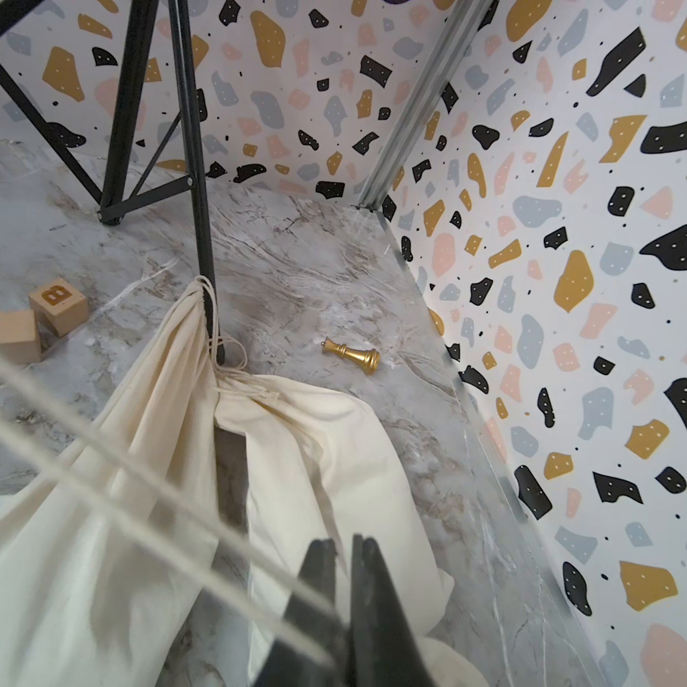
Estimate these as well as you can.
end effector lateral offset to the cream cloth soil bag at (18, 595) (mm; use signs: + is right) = -145
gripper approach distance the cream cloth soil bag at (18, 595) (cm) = 4
